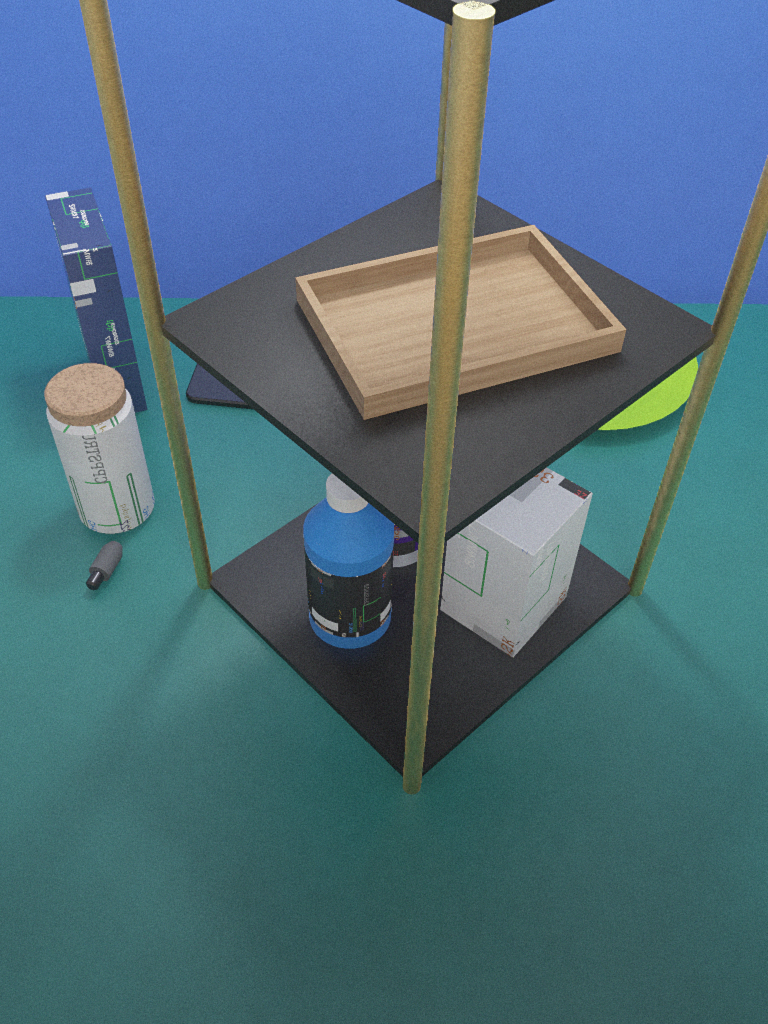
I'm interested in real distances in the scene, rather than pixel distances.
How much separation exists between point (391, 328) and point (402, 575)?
0.869 ft

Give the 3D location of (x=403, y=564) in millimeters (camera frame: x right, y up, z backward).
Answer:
(16, -43, -830)

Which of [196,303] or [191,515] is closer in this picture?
[196,303]

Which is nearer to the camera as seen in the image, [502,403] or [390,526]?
[502,403]

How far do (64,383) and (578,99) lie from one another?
0.723 meters

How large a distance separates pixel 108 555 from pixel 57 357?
0.288 metres

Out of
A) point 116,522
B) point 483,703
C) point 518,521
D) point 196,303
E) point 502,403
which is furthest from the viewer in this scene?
point 116,522

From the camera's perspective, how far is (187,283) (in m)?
1.358

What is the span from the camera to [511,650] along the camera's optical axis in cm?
76.8

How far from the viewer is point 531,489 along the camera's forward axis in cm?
71.9

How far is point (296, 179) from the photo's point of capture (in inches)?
48.93

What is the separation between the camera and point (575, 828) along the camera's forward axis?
0.692m

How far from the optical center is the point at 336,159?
122.3 centimetres

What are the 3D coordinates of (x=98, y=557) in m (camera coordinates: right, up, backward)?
(-0.233, -0.037, -0.820)

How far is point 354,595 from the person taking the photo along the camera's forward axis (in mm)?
726

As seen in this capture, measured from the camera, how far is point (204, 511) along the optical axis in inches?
34.56

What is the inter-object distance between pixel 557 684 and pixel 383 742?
14.4 centimetres
